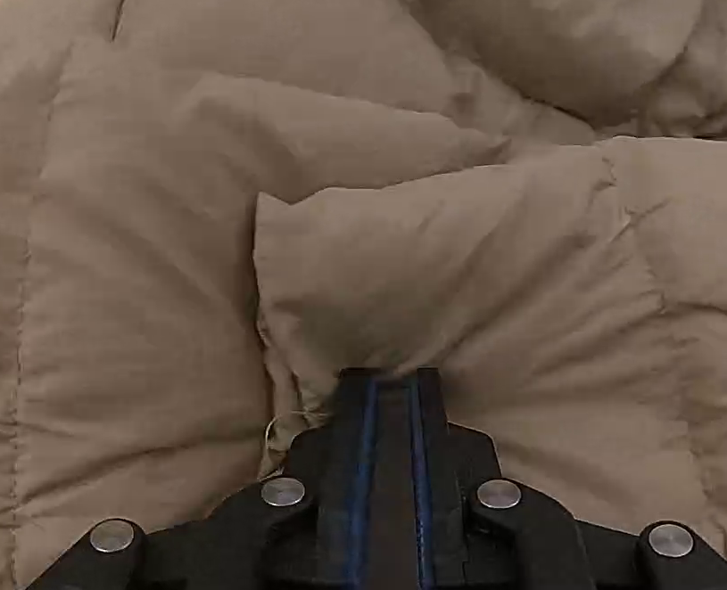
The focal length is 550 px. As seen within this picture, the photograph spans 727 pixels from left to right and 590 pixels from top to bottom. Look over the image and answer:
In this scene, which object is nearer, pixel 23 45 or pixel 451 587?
pixel 451 587

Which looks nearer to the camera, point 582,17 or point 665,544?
point 665,544

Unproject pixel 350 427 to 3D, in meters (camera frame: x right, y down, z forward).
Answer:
(-0.002, 0.022, 0.090)

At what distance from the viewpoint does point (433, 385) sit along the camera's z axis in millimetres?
100

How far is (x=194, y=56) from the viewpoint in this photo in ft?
0.375

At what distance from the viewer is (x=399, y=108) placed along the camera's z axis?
4.67 inches

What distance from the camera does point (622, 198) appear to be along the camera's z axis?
114 mm

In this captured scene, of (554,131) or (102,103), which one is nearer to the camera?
(102,103)

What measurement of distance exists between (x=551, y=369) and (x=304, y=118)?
0.235 ft

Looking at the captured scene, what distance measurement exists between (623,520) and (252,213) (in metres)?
0.098

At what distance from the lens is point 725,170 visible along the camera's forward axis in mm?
126

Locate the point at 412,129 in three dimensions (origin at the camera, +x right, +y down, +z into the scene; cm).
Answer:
(1.1, -3.6, 11.4)

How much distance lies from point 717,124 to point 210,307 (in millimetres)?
174

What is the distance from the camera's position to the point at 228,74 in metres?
0.114

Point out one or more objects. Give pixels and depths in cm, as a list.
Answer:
- tan puffer jacket [139, 261]: 9.4 cm

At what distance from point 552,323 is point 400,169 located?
0.044 meters

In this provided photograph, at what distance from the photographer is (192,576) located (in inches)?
2.37

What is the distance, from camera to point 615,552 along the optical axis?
0.067m
